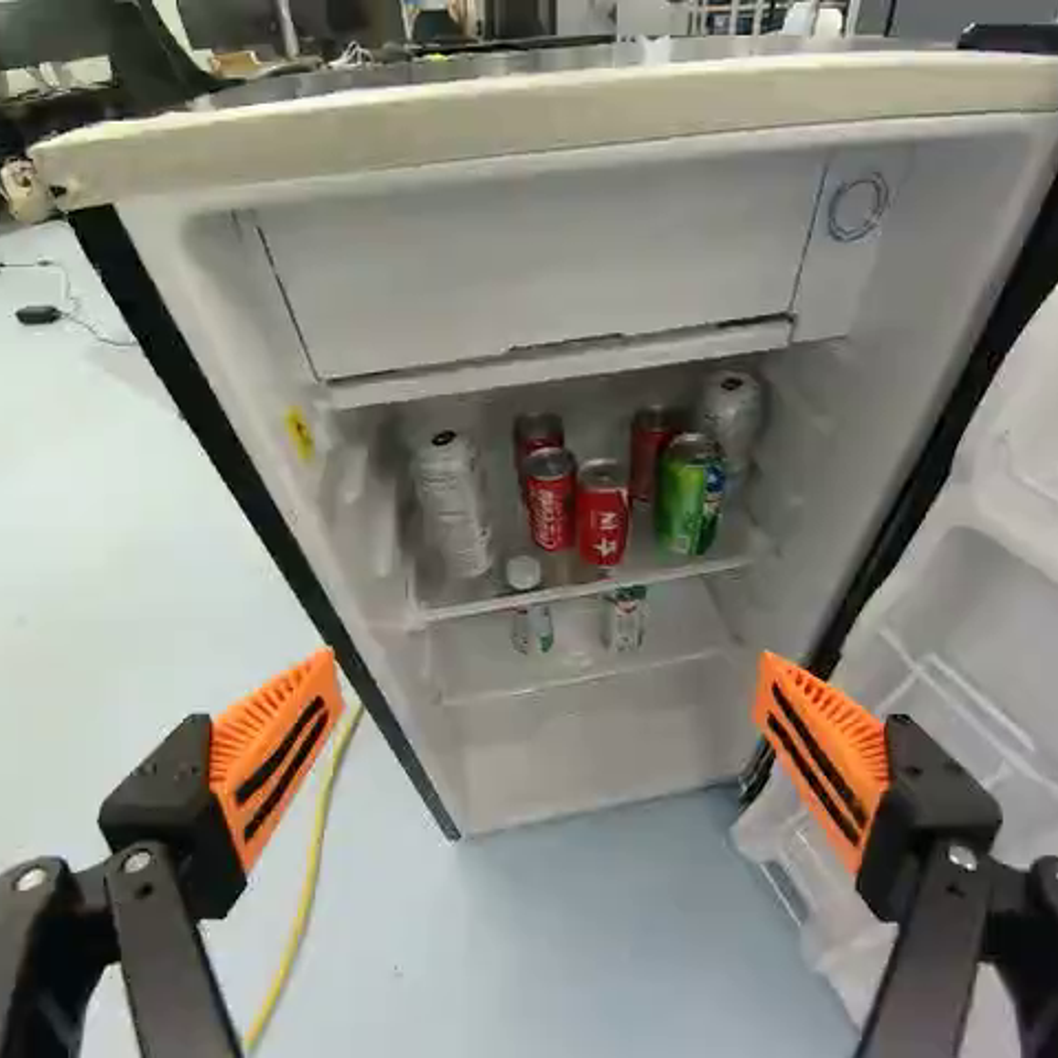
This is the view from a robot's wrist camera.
<question>If the green can at pixel (691,463) started tipping sideways toward the white can at pixel (446,463), which side of the green can at pixel (691,463), right or left as the camera sees it, would need a brace?</question>
<answer>left</answer>
<question>Should I tell a person facing the camera to turn to their right from the white can at pixel (446,463) to find the green can at pixel (691,463)?</question>
<answer>no</answer>
